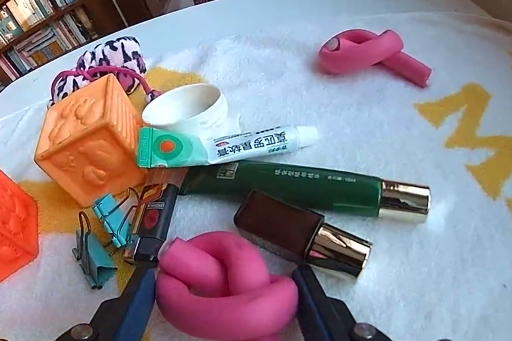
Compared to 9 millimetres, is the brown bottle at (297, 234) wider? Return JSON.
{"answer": true}
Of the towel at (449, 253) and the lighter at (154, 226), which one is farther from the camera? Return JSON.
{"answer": "lighter"}
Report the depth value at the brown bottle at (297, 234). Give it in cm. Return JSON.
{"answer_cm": 11.8}
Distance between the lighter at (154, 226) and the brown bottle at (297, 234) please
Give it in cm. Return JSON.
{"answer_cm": 7.1}
